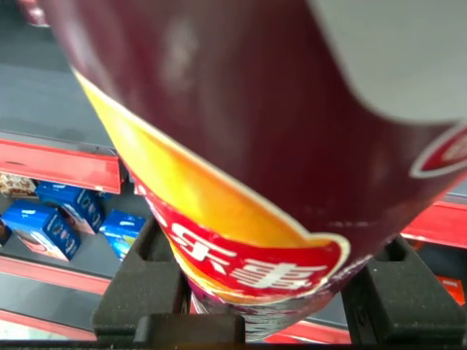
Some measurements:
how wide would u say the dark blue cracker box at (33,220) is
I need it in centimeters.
Approximately 15.9 centimeters.
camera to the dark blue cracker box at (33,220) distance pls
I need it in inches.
24.1 inches, roughly.
